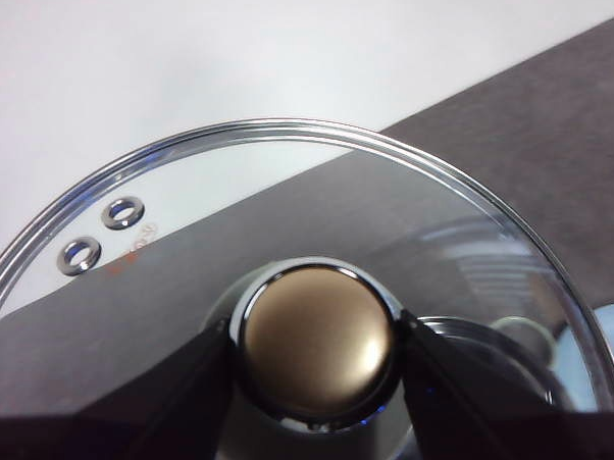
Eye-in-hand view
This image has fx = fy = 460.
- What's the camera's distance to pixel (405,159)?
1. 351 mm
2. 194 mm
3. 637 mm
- 2.
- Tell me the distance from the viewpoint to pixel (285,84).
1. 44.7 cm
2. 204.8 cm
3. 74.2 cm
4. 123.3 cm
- 3.
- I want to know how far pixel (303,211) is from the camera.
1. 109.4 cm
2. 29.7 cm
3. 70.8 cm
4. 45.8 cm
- 3.
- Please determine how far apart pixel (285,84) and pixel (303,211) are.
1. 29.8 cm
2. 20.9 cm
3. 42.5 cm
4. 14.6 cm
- 2.
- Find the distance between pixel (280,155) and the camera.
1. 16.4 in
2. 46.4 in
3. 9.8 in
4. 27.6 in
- 4.
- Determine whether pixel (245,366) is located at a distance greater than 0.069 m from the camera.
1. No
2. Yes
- 2.
